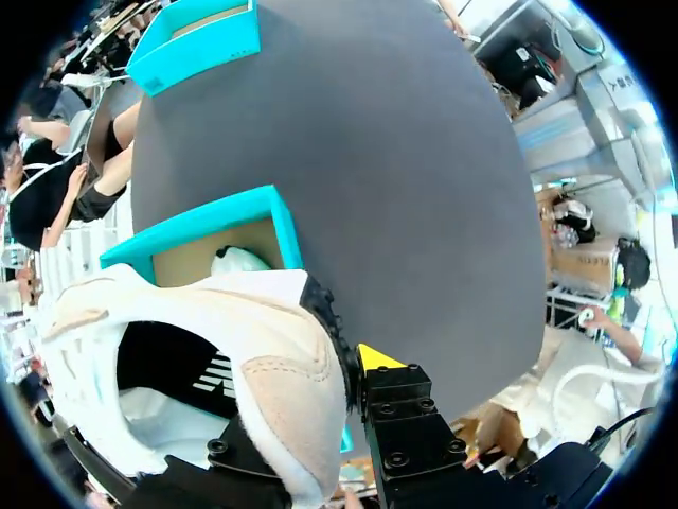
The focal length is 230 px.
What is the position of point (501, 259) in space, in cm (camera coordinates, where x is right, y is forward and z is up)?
(37.4, 41.2, 0.1)

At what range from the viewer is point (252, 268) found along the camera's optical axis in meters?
0.289

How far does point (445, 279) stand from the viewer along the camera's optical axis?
15.53 inches

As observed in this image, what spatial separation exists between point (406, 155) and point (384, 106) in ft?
0.380

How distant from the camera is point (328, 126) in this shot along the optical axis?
35.6 cm

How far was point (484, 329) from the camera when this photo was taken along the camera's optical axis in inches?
16.34

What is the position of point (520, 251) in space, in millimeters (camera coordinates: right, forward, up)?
(456, 421, 19)

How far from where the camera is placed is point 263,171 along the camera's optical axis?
1.137 feet

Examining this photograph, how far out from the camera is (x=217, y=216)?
0.808 feet

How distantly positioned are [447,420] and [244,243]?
631 mm

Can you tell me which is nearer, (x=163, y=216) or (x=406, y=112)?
(x=163, y=216)

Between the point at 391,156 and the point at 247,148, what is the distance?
0.854ft

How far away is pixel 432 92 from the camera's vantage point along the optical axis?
37.6cm

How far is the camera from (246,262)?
0.950 ft

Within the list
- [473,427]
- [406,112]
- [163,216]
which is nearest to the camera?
[163,216]

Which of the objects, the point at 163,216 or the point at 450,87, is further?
the point at 450,87

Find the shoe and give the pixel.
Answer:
(201, 330)

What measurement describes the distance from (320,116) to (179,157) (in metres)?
0.285
